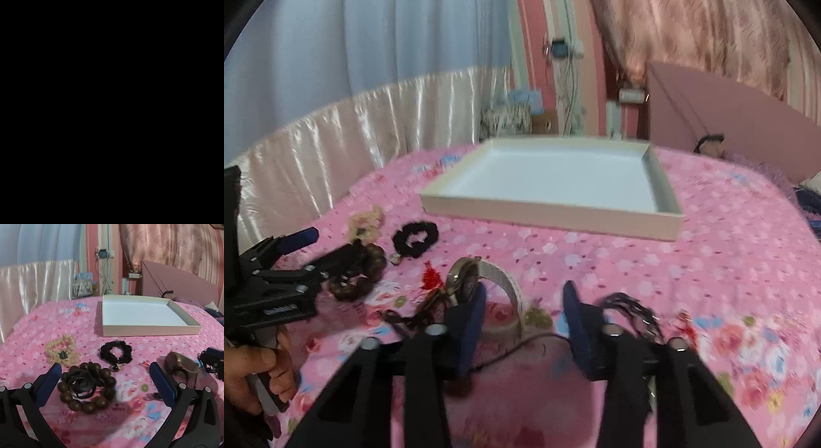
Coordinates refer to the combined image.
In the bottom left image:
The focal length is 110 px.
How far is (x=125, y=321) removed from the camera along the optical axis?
0.324 m

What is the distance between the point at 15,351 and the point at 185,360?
15.34 inches

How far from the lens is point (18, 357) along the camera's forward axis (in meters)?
0.167

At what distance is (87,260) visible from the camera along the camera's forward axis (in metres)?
1.021

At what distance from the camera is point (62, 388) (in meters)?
0.139

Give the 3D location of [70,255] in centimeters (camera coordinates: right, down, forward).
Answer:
(-29.0, -58.6, 56.1)

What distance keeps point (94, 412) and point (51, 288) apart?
0.700m

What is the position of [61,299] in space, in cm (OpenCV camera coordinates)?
(-36.5, -26.5, 68.7)

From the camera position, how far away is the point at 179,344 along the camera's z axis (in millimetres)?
246

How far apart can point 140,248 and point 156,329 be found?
1.280 meters

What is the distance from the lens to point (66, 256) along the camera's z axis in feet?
1.792

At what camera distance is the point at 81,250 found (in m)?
0.936

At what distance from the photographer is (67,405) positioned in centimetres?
12.6

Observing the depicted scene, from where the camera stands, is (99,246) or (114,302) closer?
(114,302)

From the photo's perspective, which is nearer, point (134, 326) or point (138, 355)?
point (138, 355)

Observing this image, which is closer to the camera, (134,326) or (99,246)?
(134,326)

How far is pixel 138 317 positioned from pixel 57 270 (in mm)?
615
